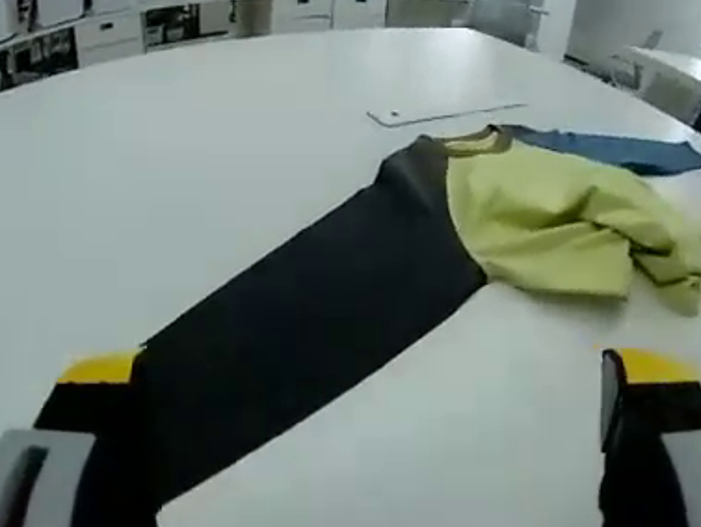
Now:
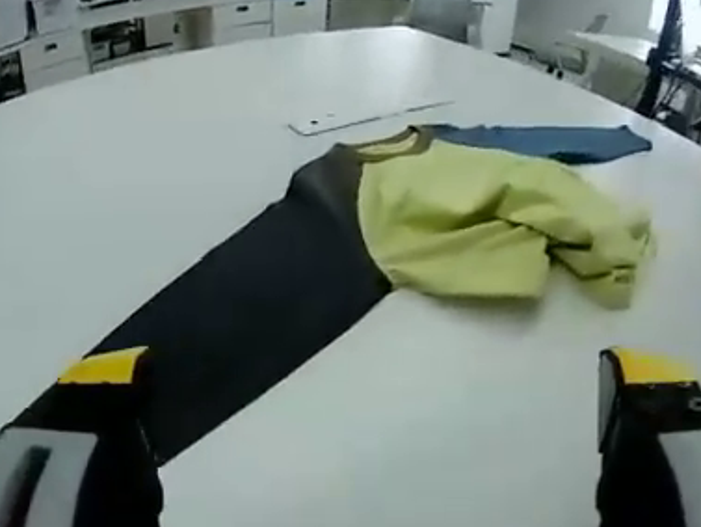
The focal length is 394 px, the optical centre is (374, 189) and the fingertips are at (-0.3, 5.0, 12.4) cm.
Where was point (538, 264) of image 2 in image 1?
[623, 266]
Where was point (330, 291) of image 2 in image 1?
[427, 279]
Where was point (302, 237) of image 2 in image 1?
[396, 224]
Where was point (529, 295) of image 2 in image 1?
[615, 295]
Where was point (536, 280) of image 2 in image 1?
[622, 281]
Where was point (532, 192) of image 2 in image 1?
[616, 196]
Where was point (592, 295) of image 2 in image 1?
[666, 300]
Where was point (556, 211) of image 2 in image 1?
[640, 216]
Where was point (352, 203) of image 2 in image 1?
[442, 195]
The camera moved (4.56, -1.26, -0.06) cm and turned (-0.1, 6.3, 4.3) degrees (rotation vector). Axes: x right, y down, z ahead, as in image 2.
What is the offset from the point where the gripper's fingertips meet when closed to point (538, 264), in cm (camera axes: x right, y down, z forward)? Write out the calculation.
Match in image 1: (623, 266)
Lens distortion: too large to triangulate
Depth ≈ 29.1 cm
Right of the camera ≈ 13.2 cm
Down from the camera ≈ 6.0 cm
From the fingertips = (right, down, depth) − fingertips = (13.2, 6.0, 29.1) − (-0.3, 5.0, 12.4) = (13.5, 1.0, 16.7) cm
Between the fingers? no
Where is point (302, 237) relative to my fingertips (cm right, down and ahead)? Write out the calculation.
Match in image 1: (396, 224)
Lens distortion: small
Without the rotation = (396, 224) rotated by (0.1, -6.3, -4.3) degrees = (355, 223)
Disparity in x = 355 − 302 = 53 px
Pixels from centre = 355 − 374 = -19 px
Depth = (focal length × move right − pixels from centre × move ahead) ÷ disparity = (394 × 4.56 − (-19) × (-0.06)) ÷ 53 = (1796.64 − 1.14) ÷ 53 = 1795.5 ÷ 53 = 33.9 cm
Right of the camera = (x − centre x) × depth ÷ focal length = (302 − 374) × 33.9 ÷ 394 = -6.2 cm
Down from the camera = (y − centre y) × depth ÷ focal length = (237 − 189) × 33.9 ÷ 394 = 4.1 cm
From the fingertips = (right, down, depth) − fingertips = (-6.2, 4.1, 33.9) − (-0.3, 5.0, 12.4) = (-5.9, -0.9, 21.5) cm
Between the fingers? no
